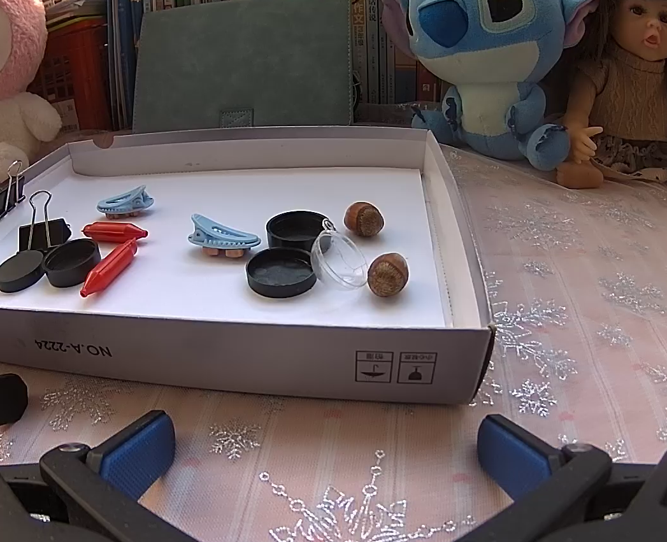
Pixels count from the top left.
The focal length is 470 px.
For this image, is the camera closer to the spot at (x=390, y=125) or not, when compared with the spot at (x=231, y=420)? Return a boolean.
false
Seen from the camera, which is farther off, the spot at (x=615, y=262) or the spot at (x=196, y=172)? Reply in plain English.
The spot at (x=196, y=172) is deeper.
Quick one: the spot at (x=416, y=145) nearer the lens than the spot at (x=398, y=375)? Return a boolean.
false
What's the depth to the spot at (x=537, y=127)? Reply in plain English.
Looks like 351 millimeters.
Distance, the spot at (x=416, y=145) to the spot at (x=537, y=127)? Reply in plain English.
It comes to 111 millimeters.
